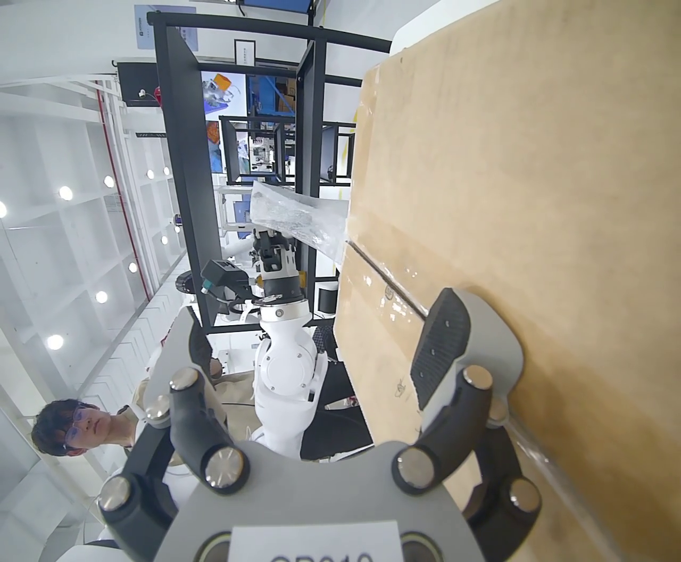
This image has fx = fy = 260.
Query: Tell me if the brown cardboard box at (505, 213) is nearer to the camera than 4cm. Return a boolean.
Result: false
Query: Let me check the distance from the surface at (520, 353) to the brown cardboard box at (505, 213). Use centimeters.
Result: 4.5
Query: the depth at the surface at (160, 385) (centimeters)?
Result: 8.0
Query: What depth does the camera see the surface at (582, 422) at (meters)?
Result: 0.065
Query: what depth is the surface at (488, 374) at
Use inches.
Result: 2.8
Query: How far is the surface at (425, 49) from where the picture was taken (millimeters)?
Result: 109
